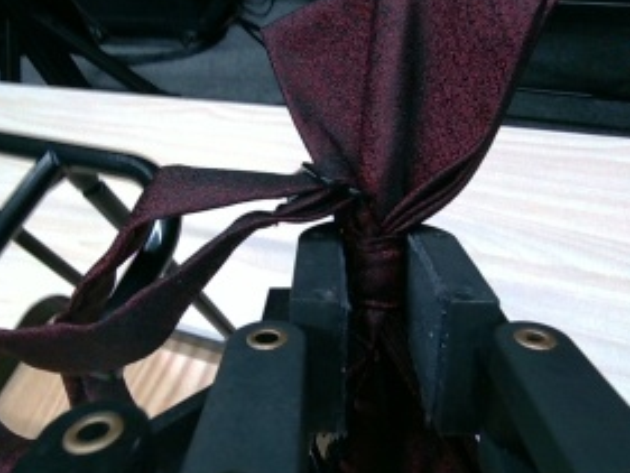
Query: Locate the black rack and estimate the distance from the camera (mm).
Result: (1, 175), 449 mm
Query: Give me the range from the camera to the spot at pixel (36, 101).
Result: I'd estimate 512 mm.
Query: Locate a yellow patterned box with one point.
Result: I don't see a yellow patterned box.
Query: Estimate how far from the lens the spot at pixel (337, 108) is.
Result: It's about 96 mm away.
